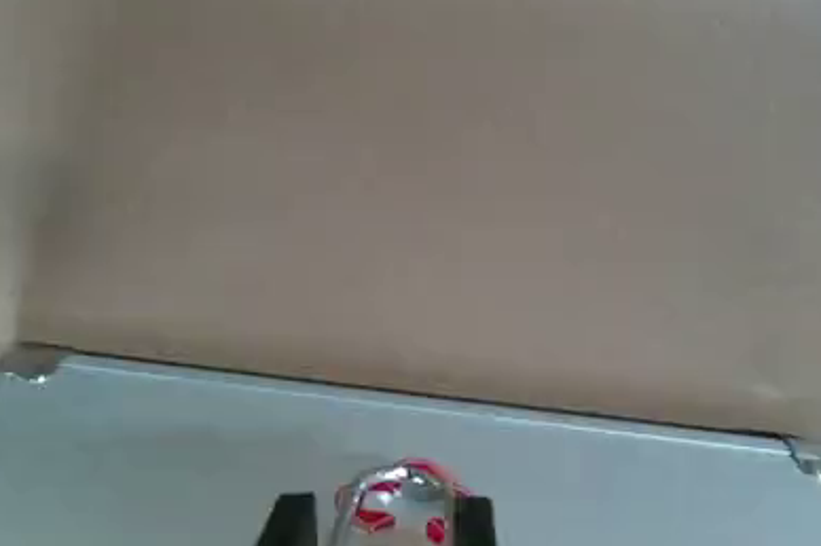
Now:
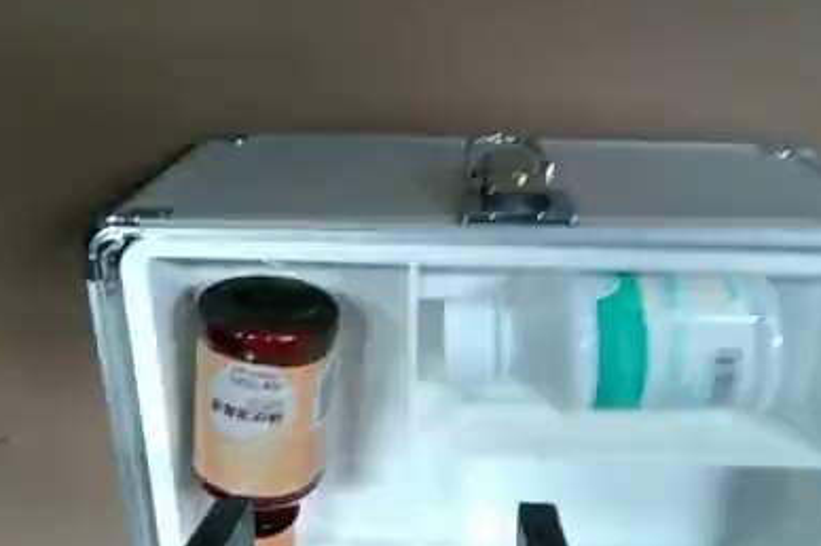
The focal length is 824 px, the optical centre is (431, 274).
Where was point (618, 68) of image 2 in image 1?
[600, 315]
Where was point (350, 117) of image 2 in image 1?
[215, 337]
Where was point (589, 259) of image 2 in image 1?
out of view
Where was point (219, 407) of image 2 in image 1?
out of view
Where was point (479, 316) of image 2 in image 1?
out of view
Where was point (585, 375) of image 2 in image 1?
out of view
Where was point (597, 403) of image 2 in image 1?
out of view
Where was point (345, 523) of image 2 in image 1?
out of view
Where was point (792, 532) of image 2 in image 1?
out of view
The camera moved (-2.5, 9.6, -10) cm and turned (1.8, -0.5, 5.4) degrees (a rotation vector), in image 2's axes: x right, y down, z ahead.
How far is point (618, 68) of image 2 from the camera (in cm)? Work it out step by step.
Match in image 1: (600, 315)
Lens distortion: small
Corrected for the turn = (600, 315) rotated by (-1.8, 0.5, -5.4) degrees = (612, 325)
Disparity in y = 325 − 68 = 257 px
Pixels from centre = 325 − 274 = 51 px
Depth = (focal length × move down − pixels from centre × move ahead) ÷ disparity = (824 × 9.6 − 51 × (-10)) ÷ 257 = (7910.4 − (-510)) ÷ 257 = 8420.4 ÷ 257 = 32.8 cm
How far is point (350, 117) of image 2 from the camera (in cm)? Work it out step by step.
Match in image 1: (215, 337)
Lens distortion: small
Corrected for the turn = (215, 337) rotated by (-1.8, 0.5, -5.4) degrees = (230, 383)
Disparity in y = 383 − 117 = 266 px
Pixels from centre = 383 − 274 = 109 px
Depth = (focal length × move down − pixels from centre × move ahead) ÷ disparity = (824 × 9.6 − 109 × (-10)) ÷ 266 = (7910.4 − (-1090)) ÷ 266 = 9000.4 ÷ 266 = 33.8 cm
